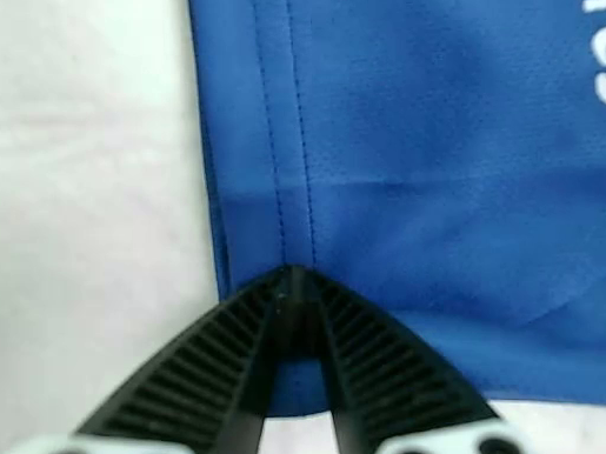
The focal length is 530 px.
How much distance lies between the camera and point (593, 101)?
0.366ft

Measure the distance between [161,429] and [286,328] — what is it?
0.121 ft

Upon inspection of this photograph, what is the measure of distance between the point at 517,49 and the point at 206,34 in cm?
6.7

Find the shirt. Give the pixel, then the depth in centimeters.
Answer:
(450,135), 11.5 centimeters

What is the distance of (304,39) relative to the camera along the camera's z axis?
114 mm

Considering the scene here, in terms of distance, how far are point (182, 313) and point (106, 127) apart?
0.158 feet

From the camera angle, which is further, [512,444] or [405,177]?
[405,177]

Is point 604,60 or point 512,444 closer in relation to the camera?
point 512,444

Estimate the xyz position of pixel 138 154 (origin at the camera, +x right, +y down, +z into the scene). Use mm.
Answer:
(-39, -17, 127)

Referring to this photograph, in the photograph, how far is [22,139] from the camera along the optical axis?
0.426ft

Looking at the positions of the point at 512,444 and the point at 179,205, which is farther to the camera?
the point at 179,205

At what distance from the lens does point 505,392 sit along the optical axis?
0.120m

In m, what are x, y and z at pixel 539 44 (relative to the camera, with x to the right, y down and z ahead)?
(0.050, -0.039, 0.110)

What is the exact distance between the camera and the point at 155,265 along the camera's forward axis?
0.433 feet

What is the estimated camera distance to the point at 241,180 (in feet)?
0.395

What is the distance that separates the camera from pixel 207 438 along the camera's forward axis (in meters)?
0.083

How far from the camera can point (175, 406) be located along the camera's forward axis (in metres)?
0.089

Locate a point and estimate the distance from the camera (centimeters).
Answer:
(295, 287), 11.6 centimeters

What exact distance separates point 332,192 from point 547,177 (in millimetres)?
48
